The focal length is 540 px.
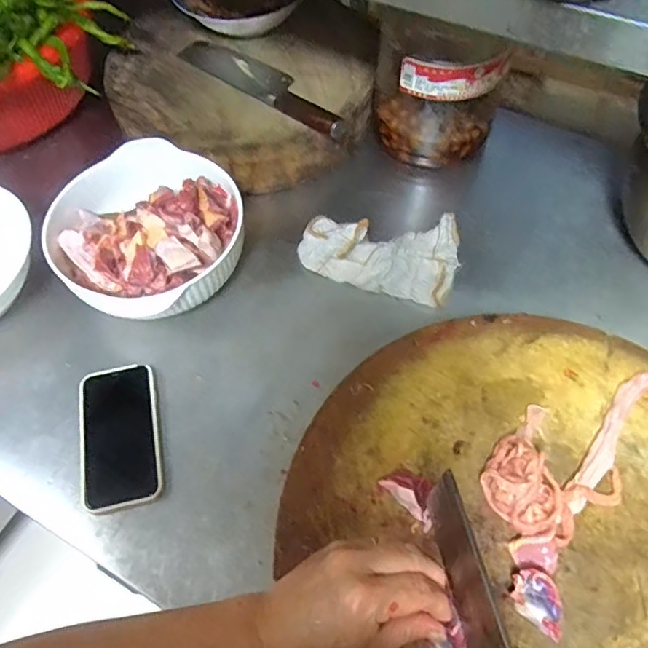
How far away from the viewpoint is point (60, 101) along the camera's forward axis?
755 mm

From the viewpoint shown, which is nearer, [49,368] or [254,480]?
[254,480]

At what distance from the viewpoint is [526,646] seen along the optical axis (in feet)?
1.229

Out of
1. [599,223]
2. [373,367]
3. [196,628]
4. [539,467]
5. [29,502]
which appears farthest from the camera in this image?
[599,223]

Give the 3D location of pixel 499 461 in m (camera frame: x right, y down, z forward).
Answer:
(0.140, 0.110, 0.430)

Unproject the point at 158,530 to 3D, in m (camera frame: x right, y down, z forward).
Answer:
(-0.163, 0.203, 0.529)

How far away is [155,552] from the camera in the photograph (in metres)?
0.518

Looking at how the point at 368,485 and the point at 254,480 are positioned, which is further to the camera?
the point at 254,480

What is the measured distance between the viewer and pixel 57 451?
0.569 m

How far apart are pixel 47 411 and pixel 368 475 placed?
0.378m

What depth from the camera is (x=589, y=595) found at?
1.273 feet

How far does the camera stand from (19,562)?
1.273 metres

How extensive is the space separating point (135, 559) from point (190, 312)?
280 mm

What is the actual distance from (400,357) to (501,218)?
0.372 m

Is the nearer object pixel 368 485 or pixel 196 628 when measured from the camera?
pixel 196 628

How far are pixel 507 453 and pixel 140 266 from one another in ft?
1.376

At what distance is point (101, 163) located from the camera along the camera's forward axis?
67.4 cm

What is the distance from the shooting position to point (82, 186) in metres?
0.667

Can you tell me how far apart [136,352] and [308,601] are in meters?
0.395

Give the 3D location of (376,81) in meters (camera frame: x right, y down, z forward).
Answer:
(0.071, -0.329, 0.728)

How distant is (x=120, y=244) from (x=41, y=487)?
0.279 meters

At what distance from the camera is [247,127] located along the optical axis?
71.4cm

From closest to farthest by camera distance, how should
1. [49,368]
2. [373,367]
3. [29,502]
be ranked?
[373,367], [29,502], [49,368]
